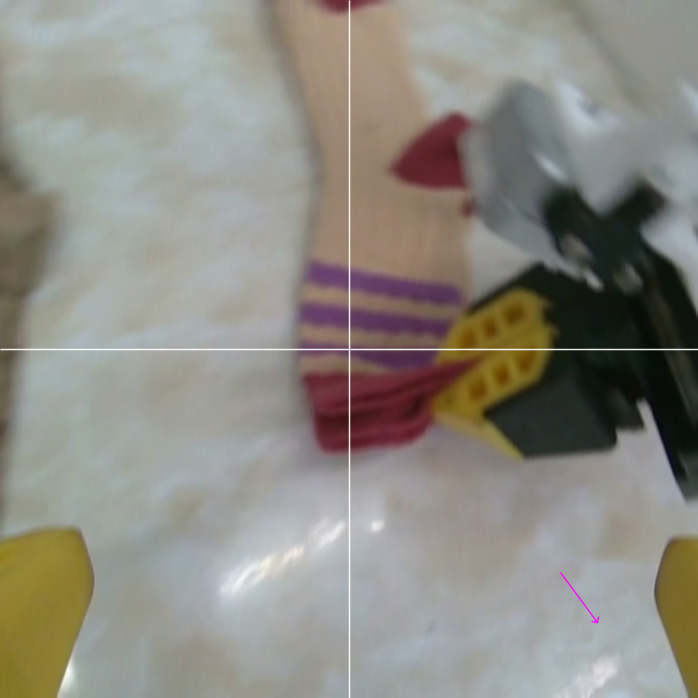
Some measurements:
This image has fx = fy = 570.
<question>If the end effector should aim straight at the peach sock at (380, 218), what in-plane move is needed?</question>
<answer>Right 0.3 cm and up 0.3 cm</answer>
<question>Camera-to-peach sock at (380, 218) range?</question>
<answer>30.3 cm</answer>
